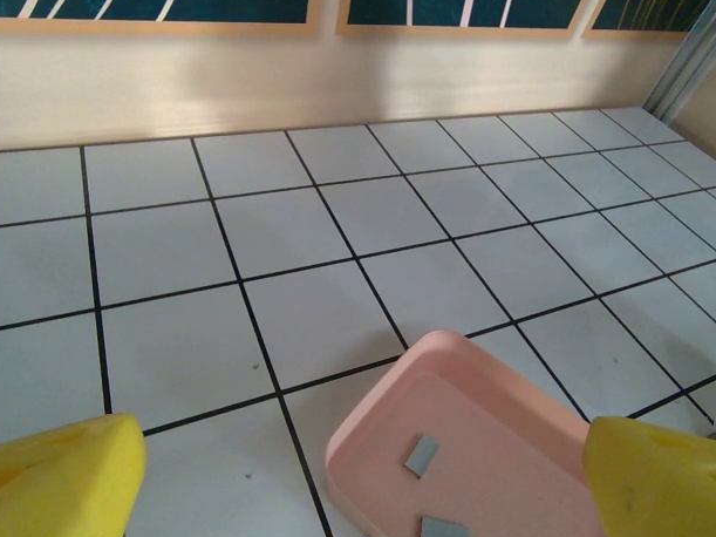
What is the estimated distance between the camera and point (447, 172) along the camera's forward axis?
0.513m

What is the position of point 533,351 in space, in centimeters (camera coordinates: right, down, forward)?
(13.9, 6.5, 36.5)

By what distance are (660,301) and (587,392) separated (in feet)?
0.500

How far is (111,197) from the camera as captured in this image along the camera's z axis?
15.60 inches

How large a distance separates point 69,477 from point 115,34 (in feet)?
1.376

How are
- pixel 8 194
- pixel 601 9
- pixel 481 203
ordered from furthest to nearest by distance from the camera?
pixel 601 9
pixel 481 203
pixel 8 194

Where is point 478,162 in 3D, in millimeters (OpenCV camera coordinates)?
(141, -124, 541)

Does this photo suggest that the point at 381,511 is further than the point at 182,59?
No

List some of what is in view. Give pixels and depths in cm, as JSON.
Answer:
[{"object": "pink rounded-square plastic tray", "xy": [500, 426], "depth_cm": 31.2}]

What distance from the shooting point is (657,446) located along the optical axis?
0.250ft

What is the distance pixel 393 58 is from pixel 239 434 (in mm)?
419

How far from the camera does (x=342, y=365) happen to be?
1.071 ft

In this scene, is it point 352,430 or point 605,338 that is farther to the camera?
point 605,338

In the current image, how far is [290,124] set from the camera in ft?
1.692

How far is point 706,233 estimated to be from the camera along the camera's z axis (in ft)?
1.720

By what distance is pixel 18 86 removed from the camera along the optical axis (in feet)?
1.253

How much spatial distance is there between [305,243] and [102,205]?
0.173m

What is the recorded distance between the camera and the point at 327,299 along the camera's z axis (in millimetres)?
364
